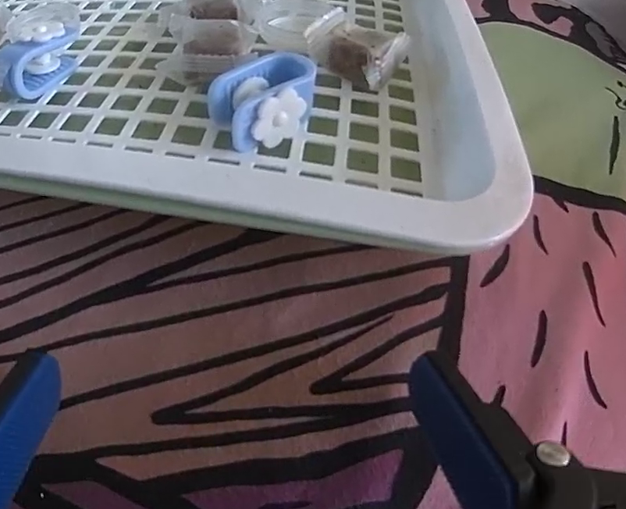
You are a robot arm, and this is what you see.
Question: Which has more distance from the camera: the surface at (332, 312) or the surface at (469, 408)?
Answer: The surface at (332, 312).

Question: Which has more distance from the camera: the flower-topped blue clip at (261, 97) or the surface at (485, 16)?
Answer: The surface at (485, 16).

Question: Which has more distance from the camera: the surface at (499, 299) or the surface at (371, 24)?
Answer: The surface at (371, 24).

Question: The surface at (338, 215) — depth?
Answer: 0.117 metres.

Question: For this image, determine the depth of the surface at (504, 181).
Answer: 0.131 metres.

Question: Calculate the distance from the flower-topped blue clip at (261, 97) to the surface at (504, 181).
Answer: 0.081 metres.

